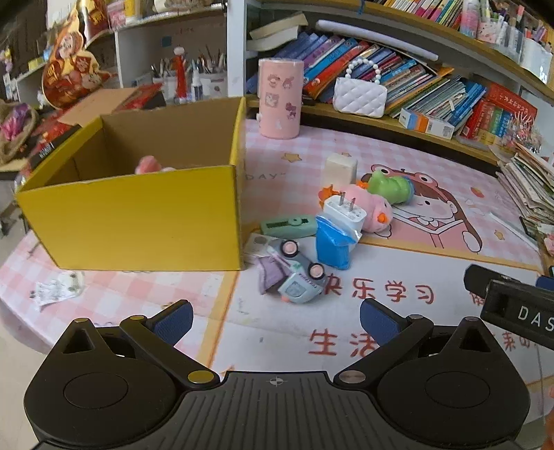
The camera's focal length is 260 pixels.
- Compare the depth of the yellow box at (139,222) and the pink toy at (149,164); which is closer to the camera?
- The yellow box.
- What is the Euclidean distance between the pink toy at (149,164) and the toy car at (298,273)?
- Approx. 18.9 cm.
- closer one? point (72,298) / point (316,192)
- Point (72,298).
- The toy car at (298,273) and point (492,243): how much farther off is the second one?
- Approx. 10.5 cm.
- Give me the depth of point (248,185).
- Approx. 37.7 cm.
- Camera distance of point (140,245)?
- Approx. 22.6 cm.
- Please tell me the depth of point (493,246) as seen from the camera.
- Approx. 31.4 cm.
